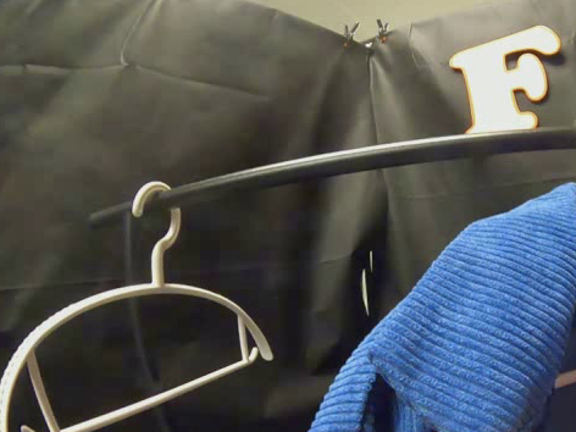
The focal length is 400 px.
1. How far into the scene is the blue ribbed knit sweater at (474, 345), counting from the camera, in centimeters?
about 10.0 centimeters
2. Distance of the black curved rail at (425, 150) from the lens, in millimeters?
about 233 millimeters
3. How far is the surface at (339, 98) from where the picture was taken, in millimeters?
about 941 millimeters
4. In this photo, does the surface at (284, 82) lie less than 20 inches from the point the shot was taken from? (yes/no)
no
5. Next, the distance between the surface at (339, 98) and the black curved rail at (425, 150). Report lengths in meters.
about 0.762 meters
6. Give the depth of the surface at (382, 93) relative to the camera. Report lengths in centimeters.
about 97.0 centimeters
